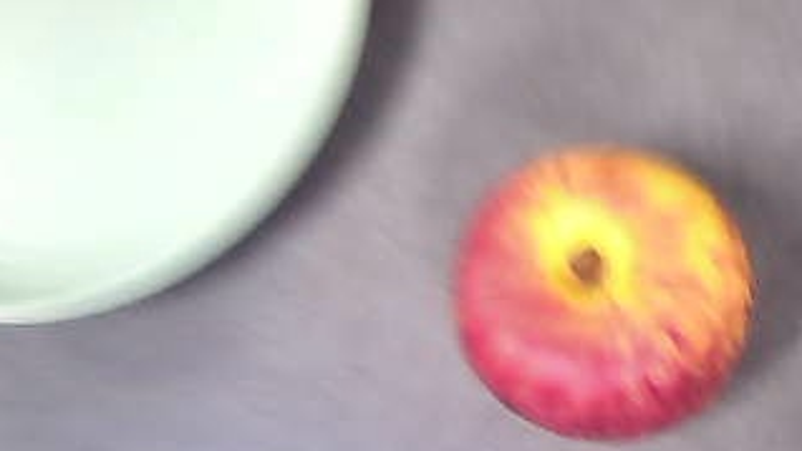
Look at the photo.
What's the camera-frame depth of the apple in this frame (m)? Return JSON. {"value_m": 0.269}
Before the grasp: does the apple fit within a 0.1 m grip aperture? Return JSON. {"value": true}
